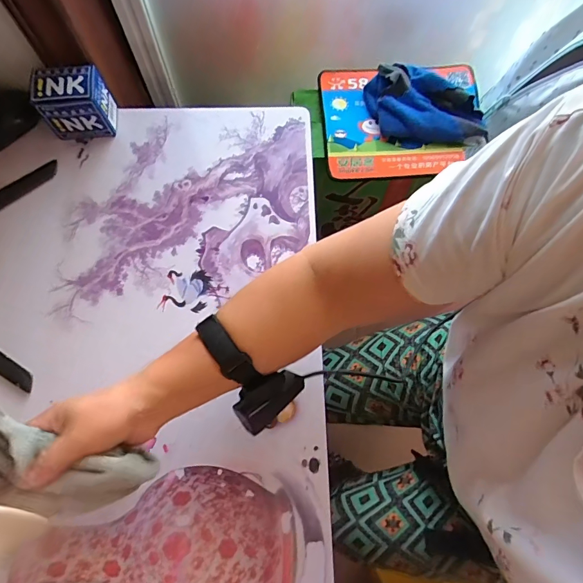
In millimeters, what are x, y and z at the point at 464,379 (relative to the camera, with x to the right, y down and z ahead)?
(141, 72, 322)

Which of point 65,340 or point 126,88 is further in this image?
point 126,88

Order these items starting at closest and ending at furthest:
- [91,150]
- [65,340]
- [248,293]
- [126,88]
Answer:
[248,293] → [65,340] → [91,150] → [126,88]

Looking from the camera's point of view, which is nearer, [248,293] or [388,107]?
[248,293]

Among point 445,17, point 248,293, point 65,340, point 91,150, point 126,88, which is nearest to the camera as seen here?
point 248,293

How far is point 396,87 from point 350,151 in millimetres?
122

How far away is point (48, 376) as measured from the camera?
0.444 meters

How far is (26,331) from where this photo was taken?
0.454m

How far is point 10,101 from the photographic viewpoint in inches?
19.78

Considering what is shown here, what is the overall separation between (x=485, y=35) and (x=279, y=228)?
482 millimetres

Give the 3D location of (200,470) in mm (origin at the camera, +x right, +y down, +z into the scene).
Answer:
(-97, 191, 420)

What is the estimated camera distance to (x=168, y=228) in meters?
0.499

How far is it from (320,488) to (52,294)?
0.380 m

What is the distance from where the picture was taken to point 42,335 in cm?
45.5

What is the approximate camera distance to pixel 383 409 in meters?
0.640

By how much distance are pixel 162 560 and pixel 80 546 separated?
85 mm

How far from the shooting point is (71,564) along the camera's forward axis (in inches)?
15.77

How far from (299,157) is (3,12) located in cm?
35.7

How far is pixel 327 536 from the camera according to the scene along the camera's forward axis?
410 mm

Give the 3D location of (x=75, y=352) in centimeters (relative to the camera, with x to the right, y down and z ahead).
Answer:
(-24.8, 7.1, 45.3)

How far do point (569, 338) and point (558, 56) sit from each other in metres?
0.548

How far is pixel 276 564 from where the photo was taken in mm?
405

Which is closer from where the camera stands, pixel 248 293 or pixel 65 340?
pixel 248 293
